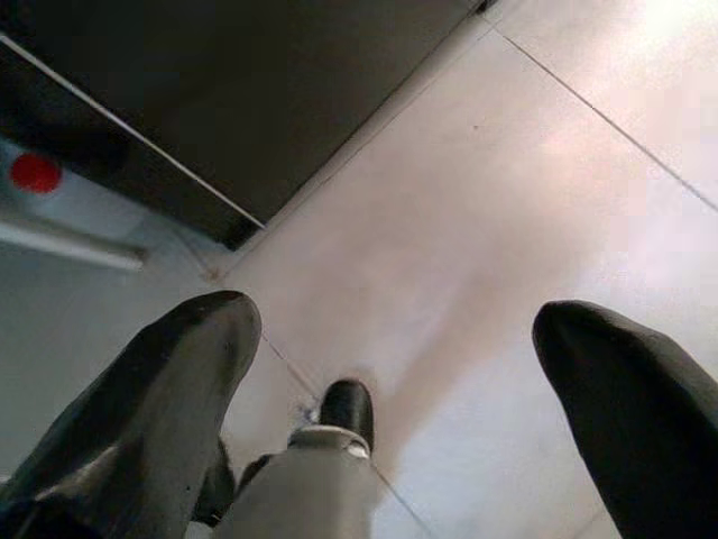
### Of the surface at <468, 28> and the surface at <168, 404>, which has the smaller depth?
surface at <168, 404>

### How far does the camera sit from the surface at <609, 244>? (Unit: centimeters)
59.9

### How far does the surface at <330, 403> lie from the point of view of this shot? (Unit: centimeters)
60.4

### the depth at the surface at <116, 374>? (Unit: centimeters)
6.5

### What depth would a depth sensor at the camera report for the surface at <660, 300>? (Unit: centimeters)
58.0

